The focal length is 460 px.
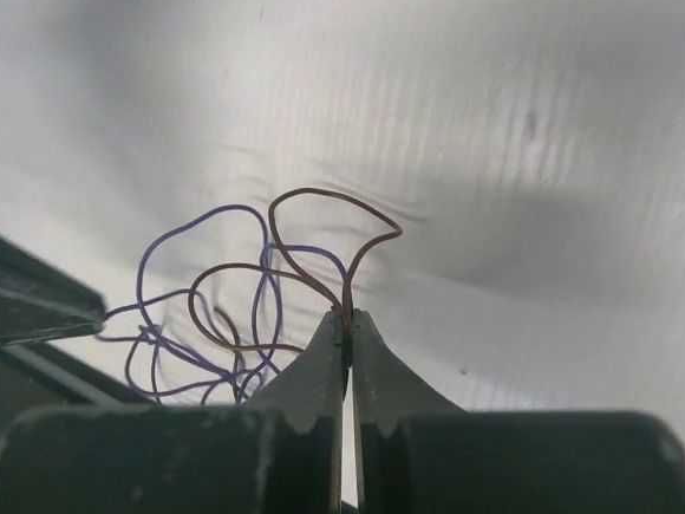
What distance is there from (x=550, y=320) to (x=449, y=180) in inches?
2.18

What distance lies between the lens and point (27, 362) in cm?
31.4

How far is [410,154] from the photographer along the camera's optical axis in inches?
6.08

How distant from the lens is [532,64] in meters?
0.131

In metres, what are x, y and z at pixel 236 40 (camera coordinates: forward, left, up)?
(0.177, 0.040, 0.083)

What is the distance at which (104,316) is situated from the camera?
0.170 m

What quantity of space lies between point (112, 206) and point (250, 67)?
0.109 meters

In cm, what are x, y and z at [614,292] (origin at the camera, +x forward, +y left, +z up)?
(13.4, -8.1, -1.0)

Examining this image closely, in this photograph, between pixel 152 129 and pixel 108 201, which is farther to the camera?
pixel 108 201

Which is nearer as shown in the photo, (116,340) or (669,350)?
(669,350)

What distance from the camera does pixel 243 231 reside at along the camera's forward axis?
0.197 m

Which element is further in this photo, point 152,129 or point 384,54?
point 152,129

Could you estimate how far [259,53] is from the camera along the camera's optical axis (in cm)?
17.4

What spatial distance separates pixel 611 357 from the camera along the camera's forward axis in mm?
138

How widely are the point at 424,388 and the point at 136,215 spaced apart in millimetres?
189

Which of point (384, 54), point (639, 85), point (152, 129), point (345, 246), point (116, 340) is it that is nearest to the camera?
point (639, 85)

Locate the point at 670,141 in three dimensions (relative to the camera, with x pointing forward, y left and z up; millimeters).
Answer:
(120, -87, 31)

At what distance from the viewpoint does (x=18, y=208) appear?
0.899 feet

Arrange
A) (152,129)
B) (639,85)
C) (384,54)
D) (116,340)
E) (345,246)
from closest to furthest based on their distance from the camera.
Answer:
(639,85), (384,54), (345,246), (152,129), (116,340)

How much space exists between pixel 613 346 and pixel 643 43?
8.5 cm

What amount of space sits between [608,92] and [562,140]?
16 mm

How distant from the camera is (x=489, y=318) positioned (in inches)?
6.06

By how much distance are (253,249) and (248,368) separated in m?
0.058
